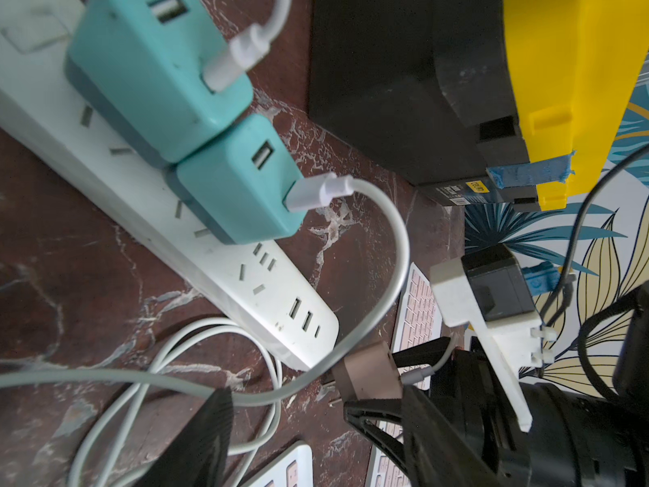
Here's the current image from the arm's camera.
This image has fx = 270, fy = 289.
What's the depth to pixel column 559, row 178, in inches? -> ~10.2 inches.
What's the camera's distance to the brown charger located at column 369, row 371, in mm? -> ~203 millimeters.
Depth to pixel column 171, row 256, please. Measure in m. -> ~0.120 meters.
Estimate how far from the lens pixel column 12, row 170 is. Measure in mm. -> ~95 millimeters.
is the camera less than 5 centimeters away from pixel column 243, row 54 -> No.
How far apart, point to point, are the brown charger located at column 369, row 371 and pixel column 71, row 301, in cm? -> ~17.9 centimeters.
